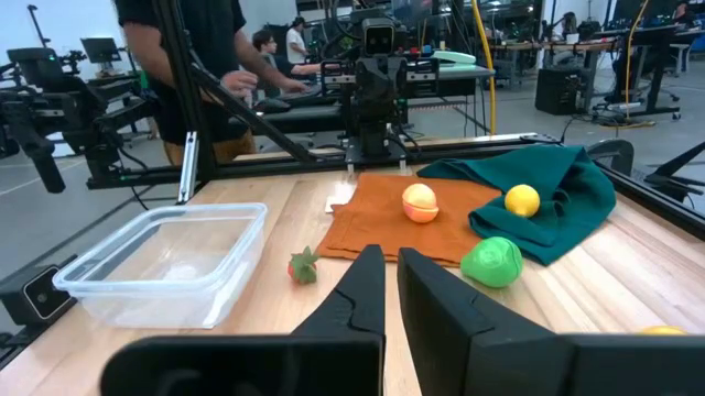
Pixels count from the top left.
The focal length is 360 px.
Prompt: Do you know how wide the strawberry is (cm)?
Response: Maybe 2.9 cm.

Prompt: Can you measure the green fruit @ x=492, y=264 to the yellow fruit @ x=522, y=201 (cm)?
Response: roughly 16.8 cm

